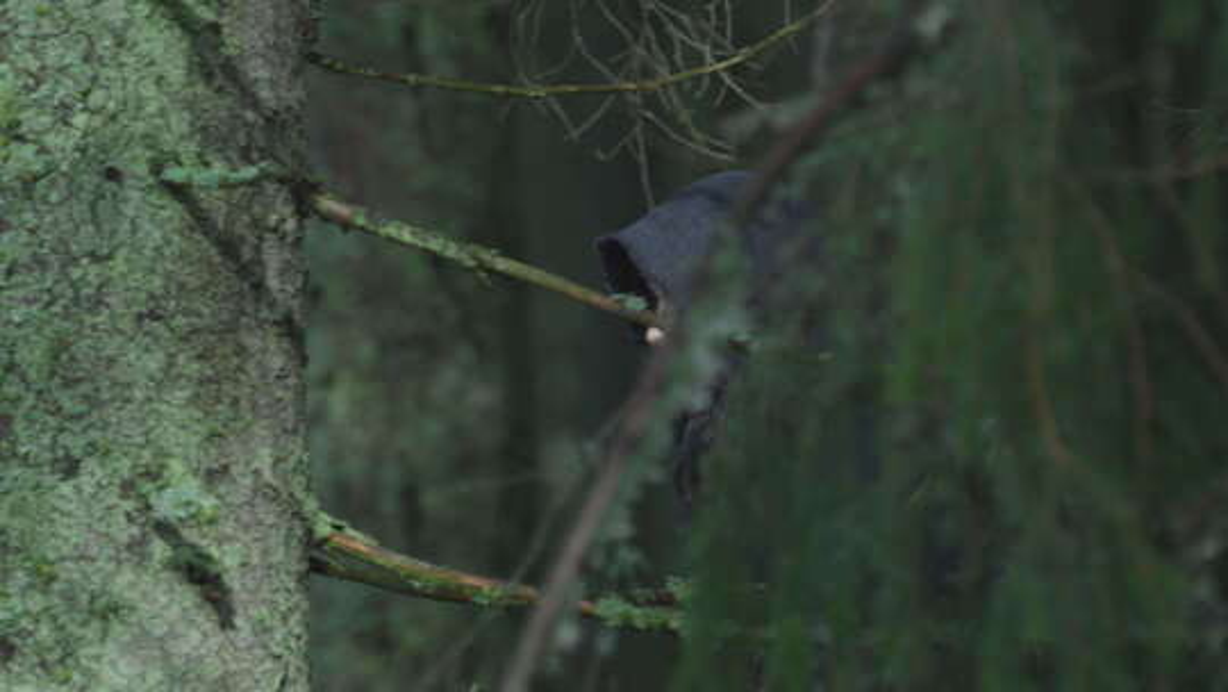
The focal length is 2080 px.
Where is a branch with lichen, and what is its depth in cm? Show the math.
Location: (471, 586)
Edge pixels: (312, 554), (681, 622)
Span in the image = sqrt((681 - 312)^2 + (622 - 554)^2) = 375 px
Actual span ≈ 40.4 cm
Distance from the camera = focal length * actual span / span in the image = 2080 * 40.4 / 375 = 224.1 cm
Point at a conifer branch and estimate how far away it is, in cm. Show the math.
Location: (467, 256)
Edge pixels: (308, 201), (658, 324)
Span in the image = sqrt((658 - 308)^2 + (324 - 201)^2) = 371 px
Actual span ≈ 39.5 cm
Distance from the camera = focal length * actual span / span in the image = 2080 * 39.5 / 371 = 221.5 cm
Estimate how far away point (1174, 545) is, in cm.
172.0
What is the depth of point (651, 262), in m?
2.683
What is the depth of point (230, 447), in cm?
218.1
